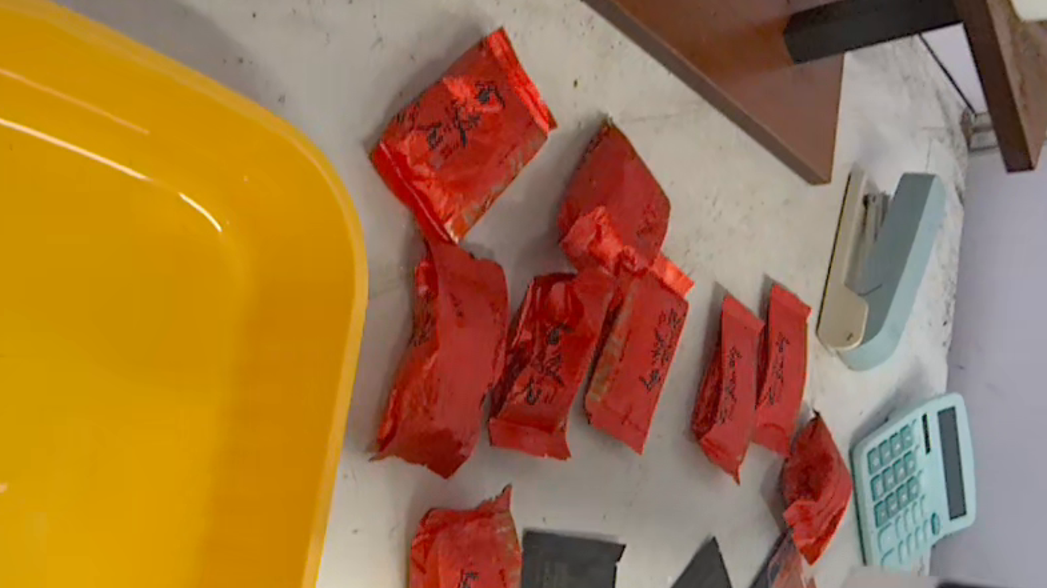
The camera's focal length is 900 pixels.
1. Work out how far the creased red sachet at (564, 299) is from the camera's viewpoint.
That's 440 mm.
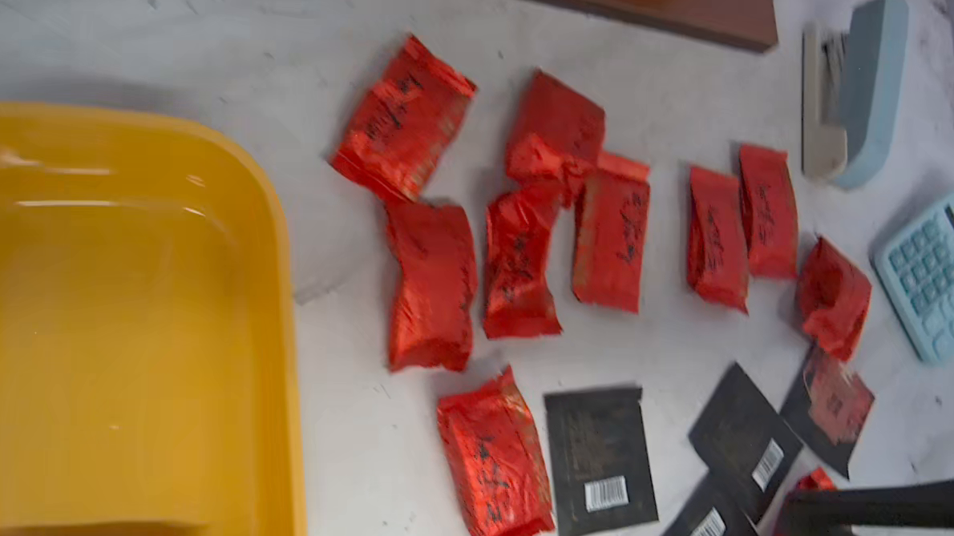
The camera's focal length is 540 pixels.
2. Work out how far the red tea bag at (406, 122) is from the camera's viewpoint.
That's 325 mm.
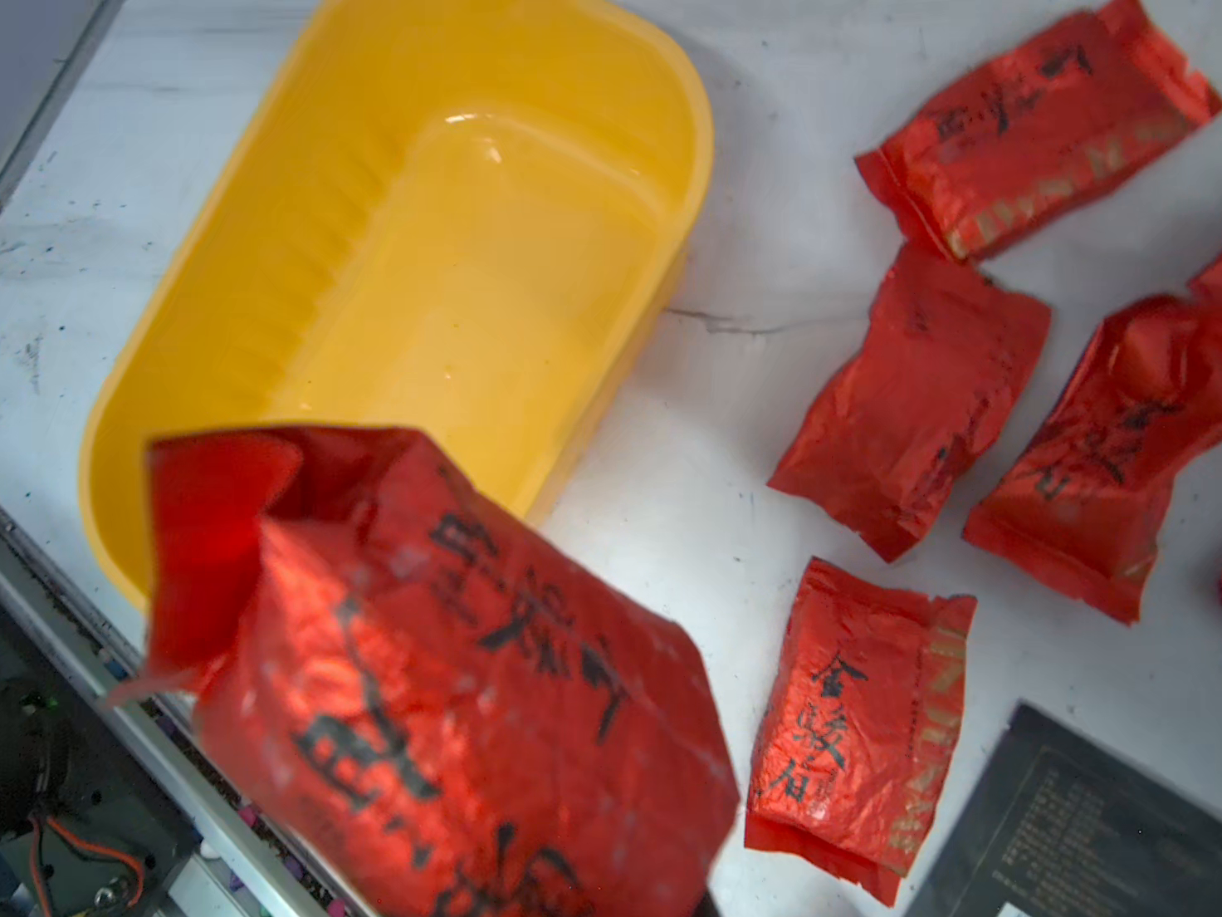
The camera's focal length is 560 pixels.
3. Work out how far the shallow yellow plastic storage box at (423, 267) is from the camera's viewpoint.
That's 256 mm.
